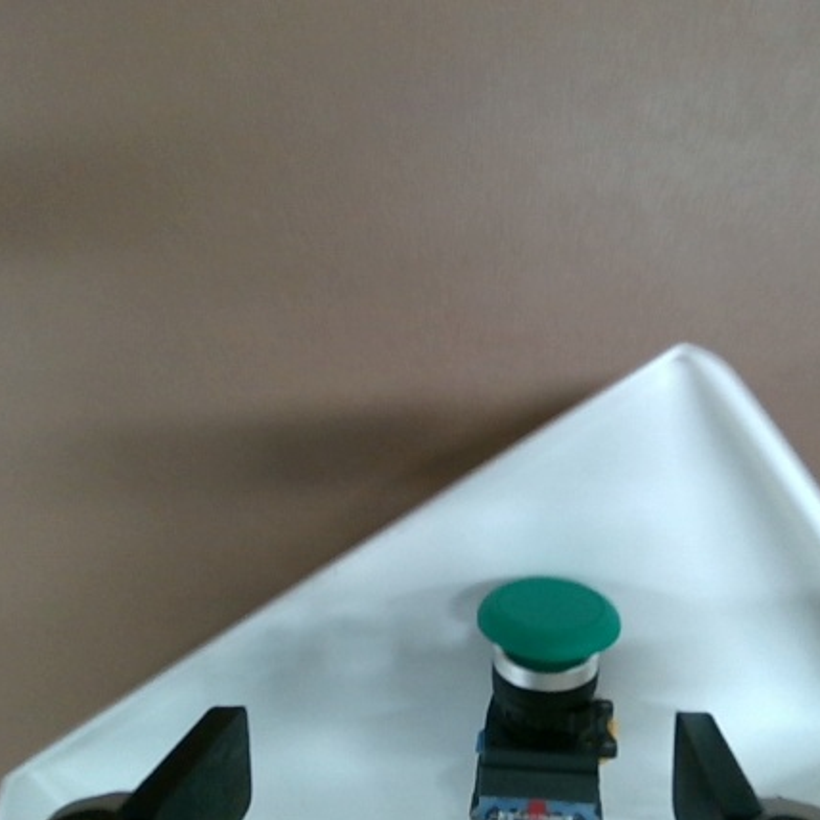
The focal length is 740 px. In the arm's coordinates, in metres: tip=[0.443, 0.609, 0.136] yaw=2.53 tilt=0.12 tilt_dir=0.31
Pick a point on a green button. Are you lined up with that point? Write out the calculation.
Green button: at (546, 715)
Spot straight below the gripper: (489, 640)
Offset right in the picture ≈ 0.016 m
Offset up in the picture ≈ -0.022 m
Picture right, in the arm's axes = (cos(yaw), sin(yaw)) = (cos(2.53), sin(2.53)) = (-0.819, 0.574)
Picture up, in the arm's axes = (-sin(yaw), cos(yaw)) = (-0.574, -0.819)
Move = offset right * picture right + offset up * picture up = 0.016 * (-0.819, 0.574) + (-0.022) * (-0.574, -0.819) = (0.000, 0.027) m
New position = tip + move = (0.443, 0.609) + (0.000, 0.027) = (0.443, 0.636) m
Distance to move = sqrt(0.000^2 + 0.027^2) = 0.027 m
Lined up (within 0.02 m)? 0.027 >= 0.02, so no
